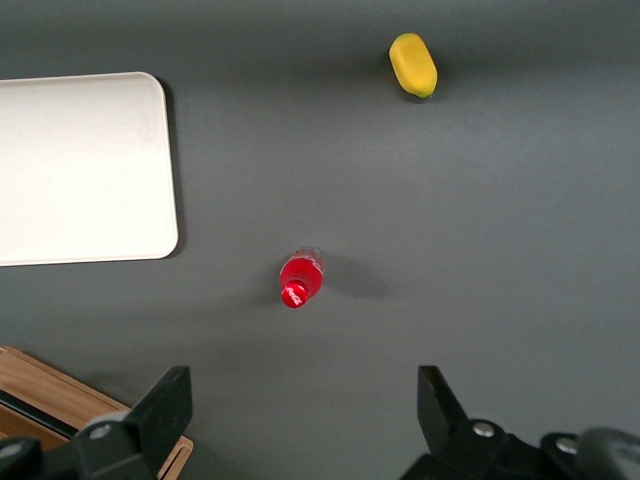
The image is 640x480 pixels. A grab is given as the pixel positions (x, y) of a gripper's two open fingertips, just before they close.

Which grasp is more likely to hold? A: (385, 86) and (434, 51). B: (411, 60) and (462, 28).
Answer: A

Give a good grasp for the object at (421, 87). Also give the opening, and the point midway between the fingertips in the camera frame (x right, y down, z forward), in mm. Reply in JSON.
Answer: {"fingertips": [[385, 49], [436, 89]], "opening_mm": 90, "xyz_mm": [120, -237, 531]}

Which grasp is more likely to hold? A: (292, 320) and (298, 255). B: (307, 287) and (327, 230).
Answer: A

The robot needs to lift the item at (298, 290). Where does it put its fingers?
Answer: [[275, 274], [321, 289]]

